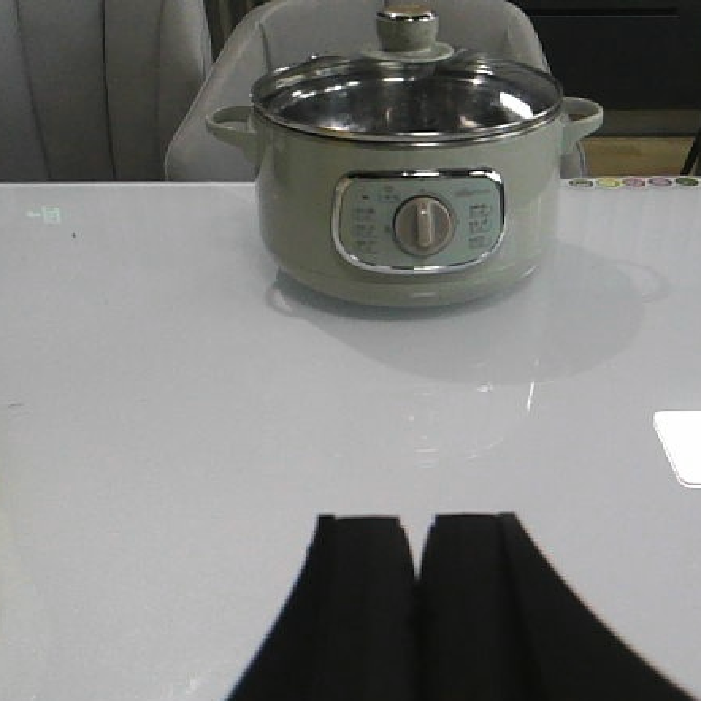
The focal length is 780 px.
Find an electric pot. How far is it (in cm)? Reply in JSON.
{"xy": [408, 154], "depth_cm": 51.2}
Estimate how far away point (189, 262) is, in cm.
67.3
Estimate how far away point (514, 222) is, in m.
0.56
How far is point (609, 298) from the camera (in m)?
0.62
